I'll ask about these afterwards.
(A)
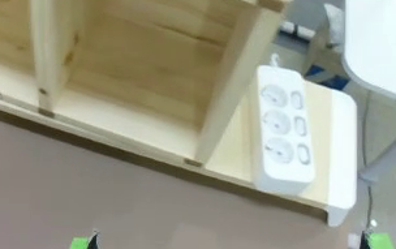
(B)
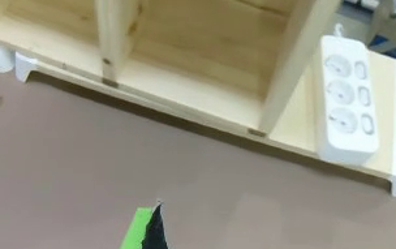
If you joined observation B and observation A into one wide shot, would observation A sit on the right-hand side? yes
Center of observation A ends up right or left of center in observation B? right
